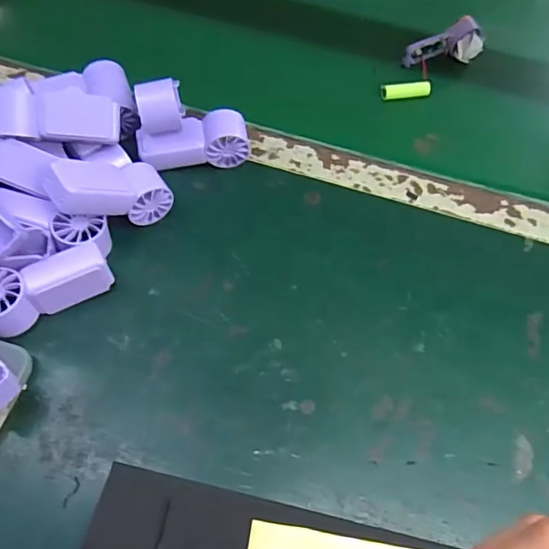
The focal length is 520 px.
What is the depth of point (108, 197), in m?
0.381
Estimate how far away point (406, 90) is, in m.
0.539
